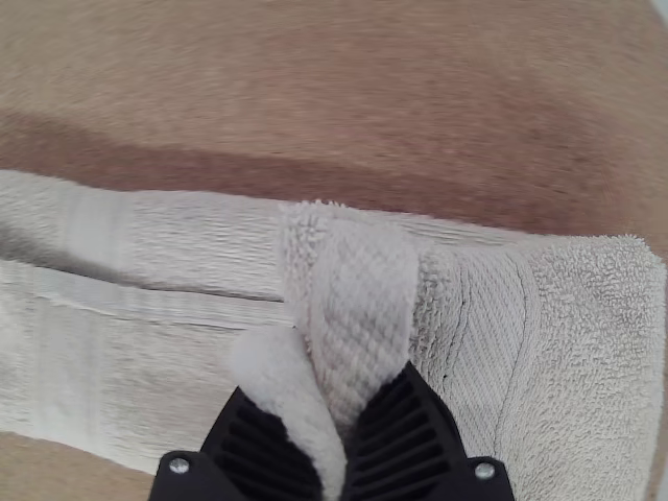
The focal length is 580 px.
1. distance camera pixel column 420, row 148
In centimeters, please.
19.6 centimeters.
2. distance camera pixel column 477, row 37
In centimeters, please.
19.8 centimeters.
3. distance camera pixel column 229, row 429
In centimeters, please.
10.7 centimeters.
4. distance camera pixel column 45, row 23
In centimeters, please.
19.6 centimeters.
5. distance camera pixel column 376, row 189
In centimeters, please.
19.5 centimeters.
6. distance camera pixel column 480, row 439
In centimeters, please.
15.6 centimeters.
